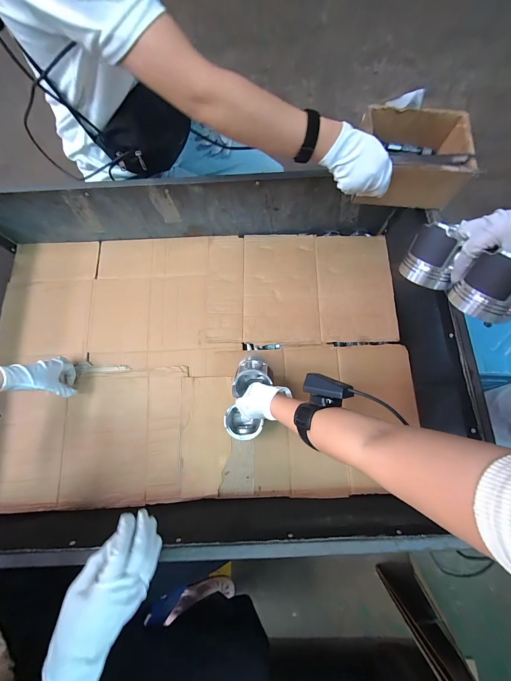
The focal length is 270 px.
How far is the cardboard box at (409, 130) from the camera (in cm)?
55.9
